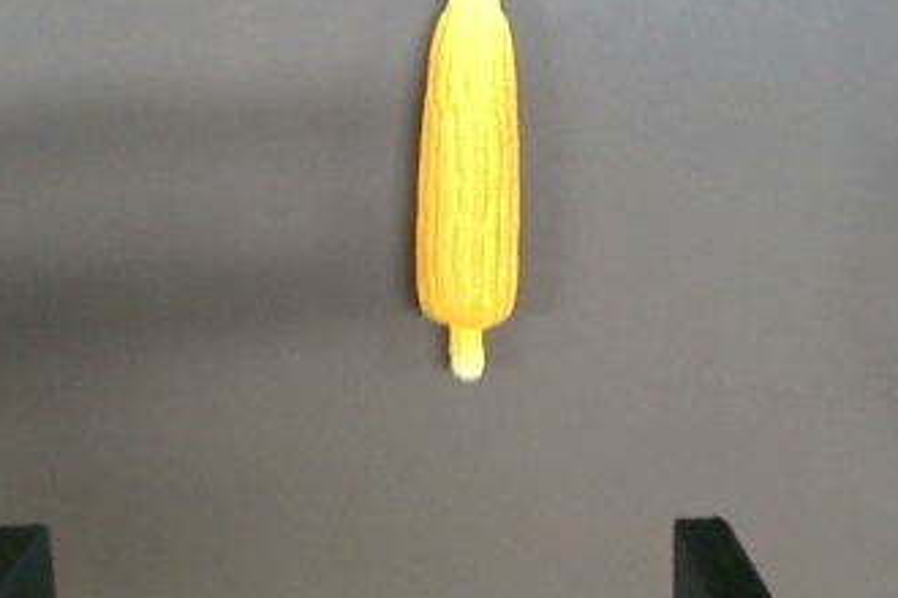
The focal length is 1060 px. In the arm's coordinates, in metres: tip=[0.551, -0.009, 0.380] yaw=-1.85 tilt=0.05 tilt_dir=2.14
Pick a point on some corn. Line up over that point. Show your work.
Corn: at (469, 148)
Going straight down, the gripper lands at: (432, 164)
Gap right in the picture ≈ 0.017 m
Gap up in the picture ≈ 0.009 m
Picture right, in the arm's axes = (cos(yaw), sin(yaw)) = (cos(-1.85), sin(-1.85)) = (-0.276, -0.961)
Picture up, in the arm's axes = (-sin(yaw), cos(yaw)) = (0.961, -0.276)
Move = gap right × picture right + gap up × picture up = 0.017 × (-0.276, -0.961) + 0.009 × (0.961, -0.276) = (0.004, -0.019) m
Target = tip + move = (0.551, -0.009) + (0.004, -0.019) = (0.555, -0.028) m
Length of the move = √(0.004² + (-0.019)²) = 0.019 m
Already lined up (within 0.02 m)? 0.019 < 0.02, so yes
